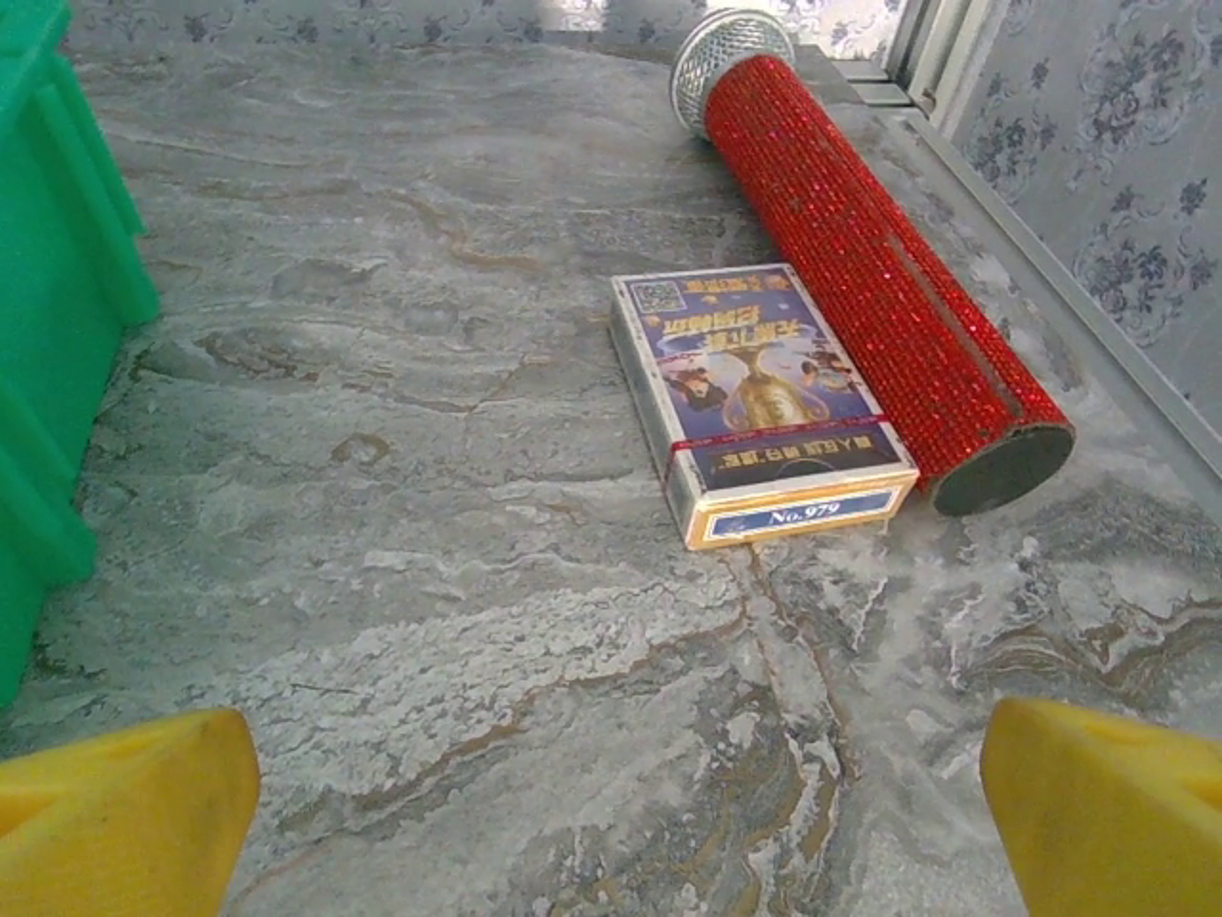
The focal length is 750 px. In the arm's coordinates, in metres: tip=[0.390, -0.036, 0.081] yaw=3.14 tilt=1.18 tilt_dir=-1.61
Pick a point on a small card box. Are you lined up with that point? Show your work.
Small card box: pixel (755, 402)
Spot straight below the gripper: (599, 872)
Offset right in the image ≈ 0.040 m
Offset up in the image ≈ 0.107 m
Image right, in the arm's axes = (cos(yaw), sin(yaw)) = (cos(3.14), sin(3.14)) = (-1.000, 0.002)
Image up, in the arm's axes = (-sin(yaw), cos(yaw)) = (-0.002, -1.000)
Move = offset right · image right + offset up · image up = 0.040 · (-1.000, 0.002) + 0.107 · (-0.002, -1.000) = (-0.040, -0.107) m
Target = tip + move = (0.390, -0.036) + (-0.040, -0.107) = (0.350, -0.143) m
Distance to move = √((-0.040)² + (-0.107)²) = 0.114 m
Lined up (within 0.02 m)? 0.114 ≥ 0.02, so no
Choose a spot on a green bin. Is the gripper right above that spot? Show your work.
Green bin: pixel (48, 344)
Spot straight below the gripper: (599, 872)
Offset right in the image ≈ -0.129 m
Offset up in the image ≈ 0.100 m
Image right, in the arm's axes = (cos(yaw), sin(yaw)) = (cos(3.14), sin(3.14)) = (-1.000, 0.002)
Image up, in the arm's axes = (-sin(yaw), cos(yaw)) = (-0.002, -1.000)
Move = offset right · image right + offset up · image up = -0.129 · (-1.000, 0.002) + 0.100 · (-0.002, -1.000) = (0.129, -0.100) m
Target = tip + move = (0.390, -0.036) + (0.129, -0.100) = (0.519, -0.136) m
Distance to move = √(0.129² + (-0.100)²) = 0.163 m
Lined up (within 0.02 m)? 0.163 ≥ 0.02, so no
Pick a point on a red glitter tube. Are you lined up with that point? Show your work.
Red glitter tube: pixel (869, 268)
Spot straight below the gripper: (599, 872)
Offset right in the image ≈ 0.075 m
Offset up in the image ≈ 0.145 m
Image right, in the arm's axes = (cos(yaw), sin(yaw)) = (cos(3.14), sin(3.14)) = (-1.000, 0.002)
Image up, in the arm's axes = (-sin(yaw), cos(yaw)) = (-0.002, -1.000)
Move = offset right · image right + offset up · image up = 0.075 · (-1.000, 0.002) + 0.145 · (-0.002, -1.000) = (-0.075, -0.145) m
Target = tip + move = (0.390, -0.036) + (-0.075, -0.145) = (0.315, -0.181) m
Distance to move = √((-0.075)² + (-0.145)²) = 0.163 m
Lined up (within 0.02 m)? 0.163 ≥ 0.02, so no
